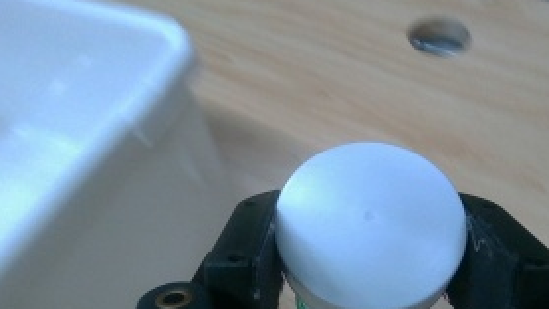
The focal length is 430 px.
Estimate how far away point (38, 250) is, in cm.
13.9
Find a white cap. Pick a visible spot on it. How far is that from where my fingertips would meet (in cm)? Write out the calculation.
Where the fingertips would meet: at (356, 240), depth ≈ 11.2 cm
White cap: at (369, 228), depth ≈ 8.9 cm
Forward = object depth − fingertip depth = 8.9 − 11.2 = -2.3 cm
Right of the fingertips ≈ 0.1 cm
Down from the fingertips ≈ -0.4 cm
Total distance = √(forward² + right² + down²) = √((-2.3)² + 0.1² + (-0.4)²) = 2.3 cm
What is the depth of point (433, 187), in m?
0.094
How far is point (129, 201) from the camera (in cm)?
17.6
